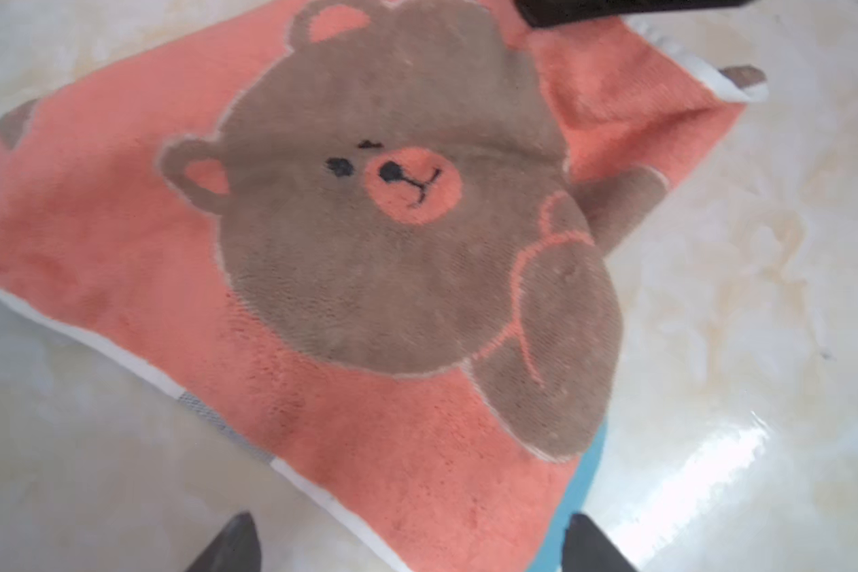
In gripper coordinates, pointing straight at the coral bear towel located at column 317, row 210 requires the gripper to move up.
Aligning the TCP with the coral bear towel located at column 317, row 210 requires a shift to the left.
